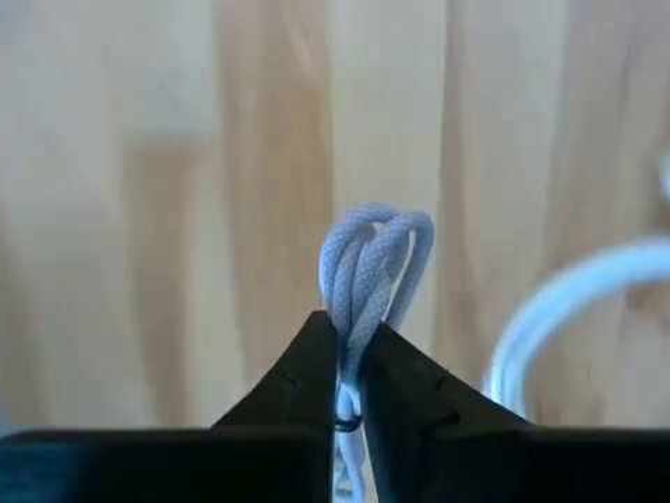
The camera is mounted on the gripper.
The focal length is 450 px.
Q1. How much deeper does the point at 641,291 sit in the image than the point at 218,129, in meters? Answer in JSON.
A1. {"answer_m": 0.046}

Q2. From the point at 641,291, how far is the point at 4,281, in meters? Answer in JSON.
A2. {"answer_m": 0.293}

Q3. what is distance of the point at 78,201 to the camera
I need it in meters. Answer in JSON.
A3. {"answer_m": 0.180}

Q4. Is the gap between the camera and the point at 57,375 smaller than 0.3 meters? Answer in JSON.
A4. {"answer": true}

Q5. does the point at 106,176 sit further than 0.4 meters away from the lens
Answer in JSON.
A5. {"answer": false}

Q6. What is the distance between the camera and the point at 4,281, in meters? Answer in JSON.
A6. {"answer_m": 0.185}

Q7. Compute the depth of the point at 423,154 in camera coordinates. I need it in meters. Answer in JSON.
A7. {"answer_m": 0.194}

